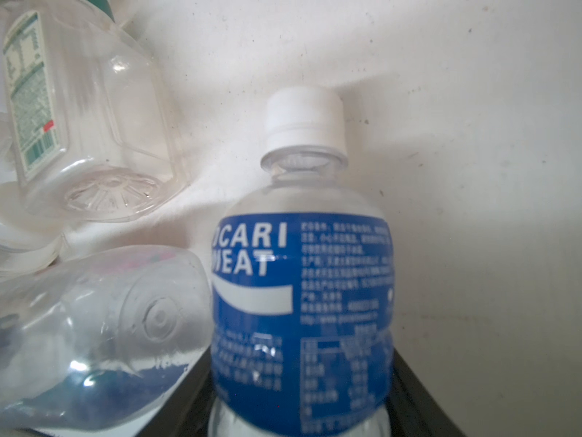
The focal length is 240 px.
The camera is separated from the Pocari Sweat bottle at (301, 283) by 6 cm.
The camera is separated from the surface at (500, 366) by 9 cm.
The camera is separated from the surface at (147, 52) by 16 cm.
